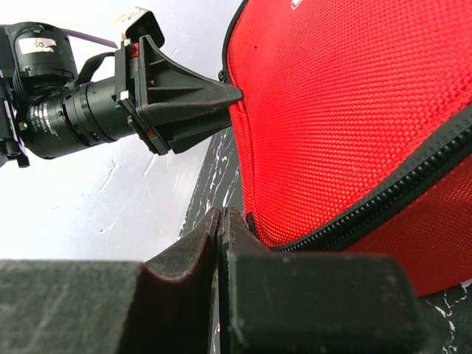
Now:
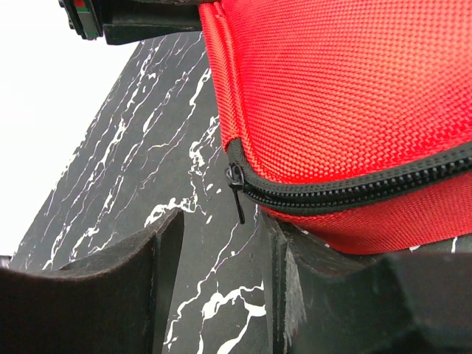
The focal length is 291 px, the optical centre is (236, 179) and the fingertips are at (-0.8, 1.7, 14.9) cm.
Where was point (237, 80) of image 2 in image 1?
[251, 162]
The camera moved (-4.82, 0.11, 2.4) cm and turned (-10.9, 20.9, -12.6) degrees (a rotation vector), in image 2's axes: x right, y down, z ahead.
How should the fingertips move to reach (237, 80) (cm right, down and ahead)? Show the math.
In image 1: (251, 162)
Lens distortion: small
With the camera's turn undone = (251, 162) rotated by (10.9, -20.9, 12.6) degrees = (151, 94)
Shift in x = 151 - 237 = -86 px
Pixels from centre = 151 - 236 = -85 px
Depth = (focal length · move right - pixels from centre · move ahead) / shift = (291 · (-4.82) - (-85) · 2.4) / (-86) = (-1402.62 - (-204)) / (-86) = -1198.62 / (-86) = 13.9 cm
Right of the camera = (x - centre x) · depth / focal length = (237 - 236) · 13.9 / 291 = 0.0 cm
Down from the camera = (y - centre y) · depth / focal length = (80 - 179) · 13.9 / 291 = -4.7 cm
From the fingertips = (right, down, depth) - fingertips = (0.0, -4.7, 13.9) - (-0.8, 1.7, 14.9) = (0.8, -6.4, -1.0) cm
Between the fingers? no
